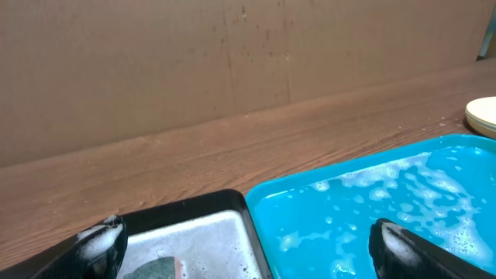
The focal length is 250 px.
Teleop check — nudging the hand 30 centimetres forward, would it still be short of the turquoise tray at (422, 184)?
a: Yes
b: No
b
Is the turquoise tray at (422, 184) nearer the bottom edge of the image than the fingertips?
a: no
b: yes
a
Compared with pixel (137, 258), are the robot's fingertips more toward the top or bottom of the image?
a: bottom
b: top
b
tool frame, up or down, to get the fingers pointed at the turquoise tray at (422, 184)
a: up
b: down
b
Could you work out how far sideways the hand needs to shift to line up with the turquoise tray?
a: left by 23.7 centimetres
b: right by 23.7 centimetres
b
